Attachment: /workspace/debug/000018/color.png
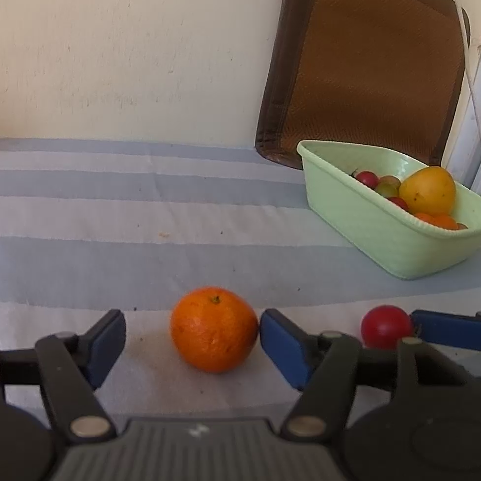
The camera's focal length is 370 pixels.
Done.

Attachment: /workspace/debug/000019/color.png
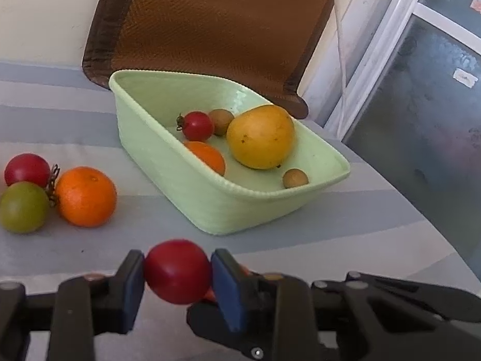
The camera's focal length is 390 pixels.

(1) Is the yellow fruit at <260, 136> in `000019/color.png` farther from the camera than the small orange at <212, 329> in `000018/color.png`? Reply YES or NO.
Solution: YES
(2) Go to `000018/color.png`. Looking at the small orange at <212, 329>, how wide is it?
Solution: 0.039 m
